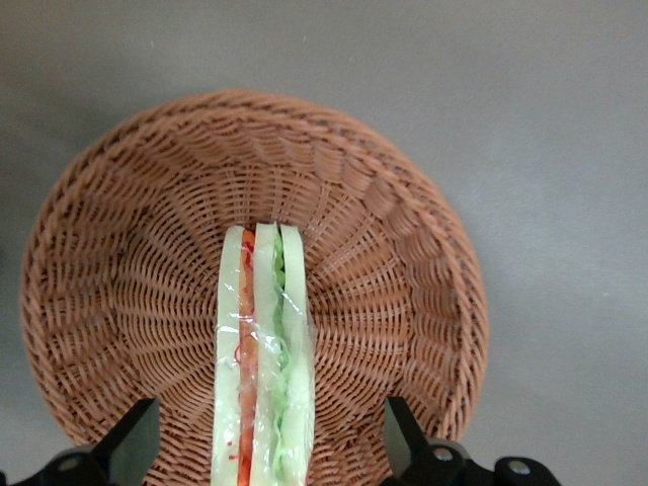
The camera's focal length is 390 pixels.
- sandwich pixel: 264,354
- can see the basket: Yep
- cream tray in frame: Nope
